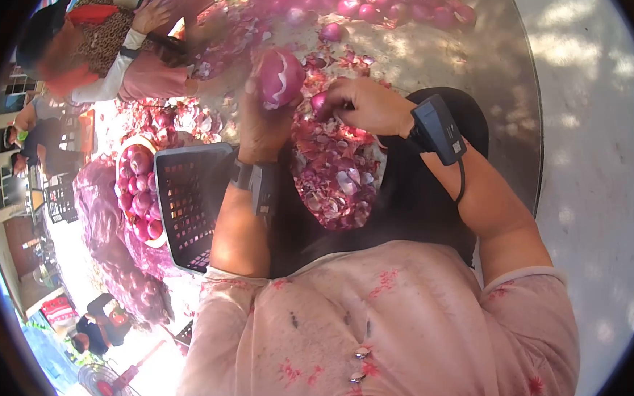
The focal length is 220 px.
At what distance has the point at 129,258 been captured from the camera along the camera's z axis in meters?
1.201

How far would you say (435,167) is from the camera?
0.249m

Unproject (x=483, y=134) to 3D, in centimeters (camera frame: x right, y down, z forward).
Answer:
(24.8, -9.2, 25.3)

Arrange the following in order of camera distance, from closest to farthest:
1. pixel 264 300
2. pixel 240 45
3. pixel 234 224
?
pixel 264 300 → pixel 234 224 → pixel 240 45

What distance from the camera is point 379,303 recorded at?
20.7 cm

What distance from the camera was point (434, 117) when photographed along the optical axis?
7.11 inches

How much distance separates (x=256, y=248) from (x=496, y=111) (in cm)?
74.3

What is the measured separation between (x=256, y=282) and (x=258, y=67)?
0.961 feet

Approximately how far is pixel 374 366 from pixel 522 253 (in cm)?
21.2

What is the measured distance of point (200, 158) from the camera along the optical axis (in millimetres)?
884

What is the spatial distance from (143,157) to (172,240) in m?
0.370

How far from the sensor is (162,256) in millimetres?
913

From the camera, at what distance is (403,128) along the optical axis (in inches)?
9.29

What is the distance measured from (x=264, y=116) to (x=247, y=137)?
0.118ft

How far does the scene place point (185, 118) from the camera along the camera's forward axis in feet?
2.757

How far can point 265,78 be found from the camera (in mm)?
219

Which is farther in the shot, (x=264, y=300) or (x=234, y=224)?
(x=234, y=224)

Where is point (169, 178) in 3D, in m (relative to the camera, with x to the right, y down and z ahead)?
(-0.563, -0.066, 0.711)

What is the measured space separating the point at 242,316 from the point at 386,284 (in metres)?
0.181

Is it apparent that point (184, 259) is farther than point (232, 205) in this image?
Yes

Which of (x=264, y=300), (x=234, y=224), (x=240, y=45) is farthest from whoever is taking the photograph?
(x=240, y=45)

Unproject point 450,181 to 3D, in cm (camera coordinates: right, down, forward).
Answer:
(16.7, -1.9, 24.2)
